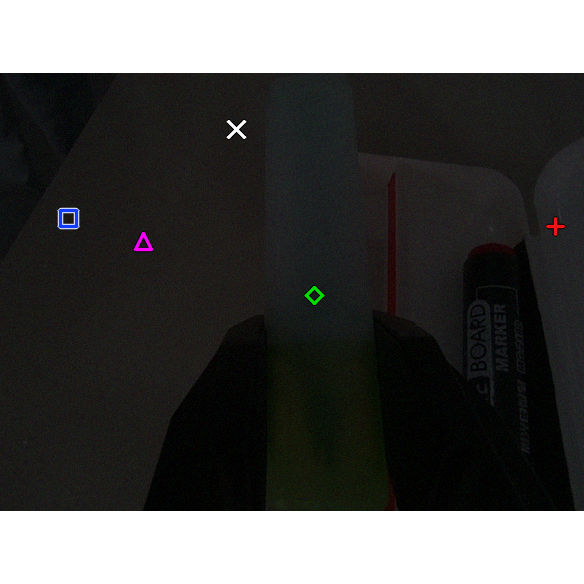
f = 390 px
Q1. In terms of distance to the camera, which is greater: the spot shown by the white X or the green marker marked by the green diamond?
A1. the spot shown by the white X

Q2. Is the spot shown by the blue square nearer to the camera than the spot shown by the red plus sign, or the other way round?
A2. the spot shown by the red plus sign

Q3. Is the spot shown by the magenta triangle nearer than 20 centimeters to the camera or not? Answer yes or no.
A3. yes

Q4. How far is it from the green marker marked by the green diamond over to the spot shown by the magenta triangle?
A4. 10.6 centimeters

